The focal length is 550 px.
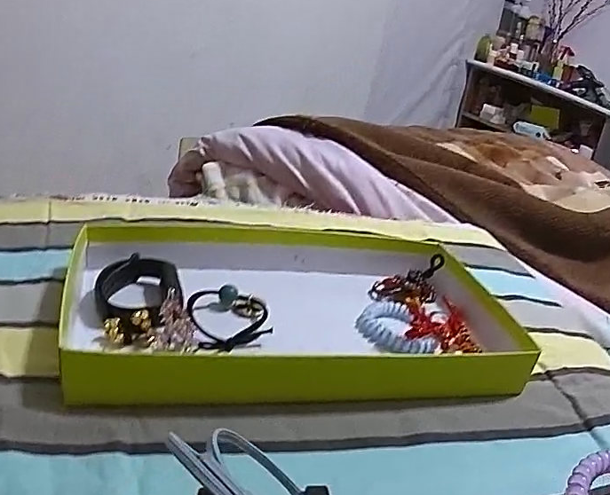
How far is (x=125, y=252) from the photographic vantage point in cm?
37.1

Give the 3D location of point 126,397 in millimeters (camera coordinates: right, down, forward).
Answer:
(-86, 71, 247)

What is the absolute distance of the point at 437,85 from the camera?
90.53 inches

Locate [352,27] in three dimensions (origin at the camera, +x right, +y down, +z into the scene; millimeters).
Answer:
(171, -777, 1801)

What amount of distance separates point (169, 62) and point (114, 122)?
0.718ft

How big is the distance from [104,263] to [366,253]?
198 mm

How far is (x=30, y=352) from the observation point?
273 millimetres

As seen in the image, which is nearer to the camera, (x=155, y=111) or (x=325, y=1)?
(x=155, y=111)

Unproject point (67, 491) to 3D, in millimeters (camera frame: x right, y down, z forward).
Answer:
(-99, 99, 195)

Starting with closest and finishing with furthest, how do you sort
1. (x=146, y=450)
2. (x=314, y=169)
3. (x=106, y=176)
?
(x=146, y=450) < (x=314, y=169) < (x=106, y=176)

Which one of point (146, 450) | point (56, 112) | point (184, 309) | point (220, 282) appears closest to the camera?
point (146, 450)

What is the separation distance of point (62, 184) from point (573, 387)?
1.292 meters

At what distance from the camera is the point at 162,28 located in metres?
1.329

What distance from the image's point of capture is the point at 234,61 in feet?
5.040

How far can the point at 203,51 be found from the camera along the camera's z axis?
144.9 centimetres

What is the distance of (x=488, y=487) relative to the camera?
0.247m

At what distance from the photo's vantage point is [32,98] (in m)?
1.161

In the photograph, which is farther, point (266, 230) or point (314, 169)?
point (314, 169)

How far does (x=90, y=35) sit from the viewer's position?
1.197 meters

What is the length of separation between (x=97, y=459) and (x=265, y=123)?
730mm

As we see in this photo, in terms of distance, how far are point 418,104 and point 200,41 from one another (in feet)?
3.687

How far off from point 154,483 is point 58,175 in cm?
125.1

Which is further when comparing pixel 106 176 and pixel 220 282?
pixel 106 176
